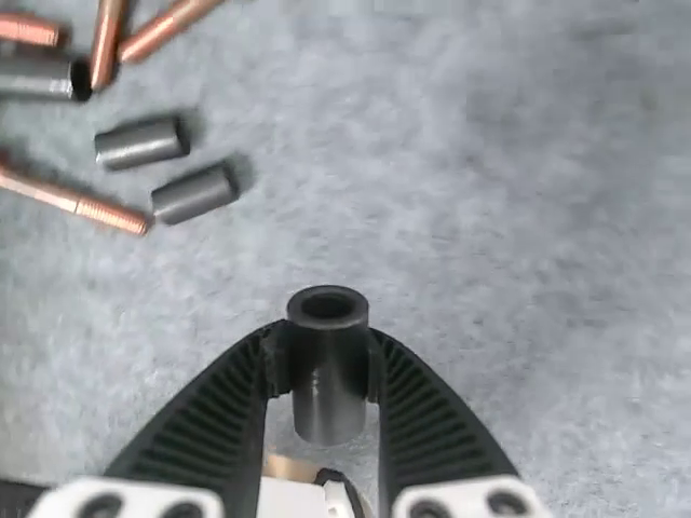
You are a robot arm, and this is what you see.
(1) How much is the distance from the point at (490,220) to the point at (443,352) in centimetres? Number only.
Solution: 7.3
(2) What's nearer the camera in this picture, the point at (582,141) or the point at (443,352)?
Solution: point at (582,141)
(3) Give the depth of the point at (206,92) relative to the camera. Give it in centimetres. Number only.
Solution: 20.8
